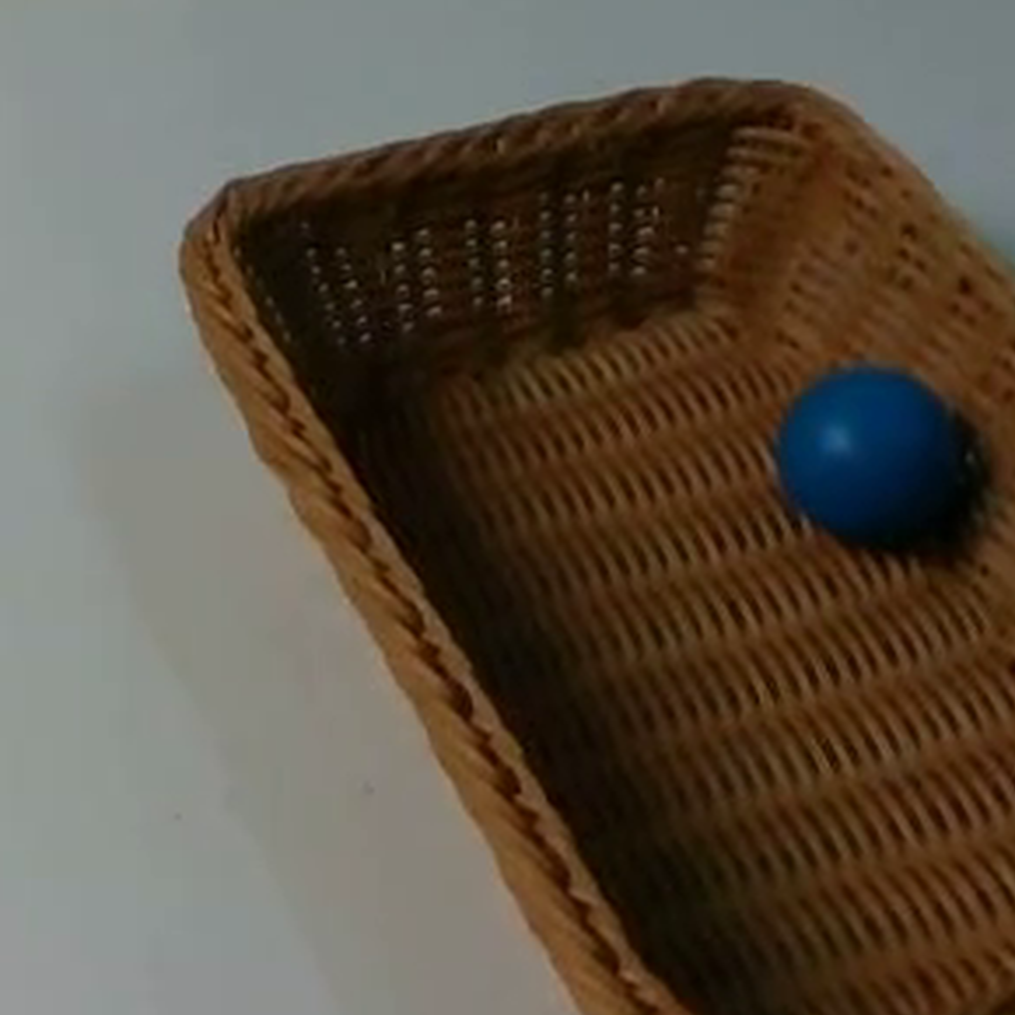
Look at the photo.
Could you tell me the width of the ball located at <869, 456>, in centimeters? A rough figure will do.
5 cm
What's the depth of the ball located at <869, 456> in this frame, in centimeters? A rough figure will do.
53 cm
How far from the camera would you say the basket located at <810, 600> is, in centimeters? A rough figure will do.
54 cm
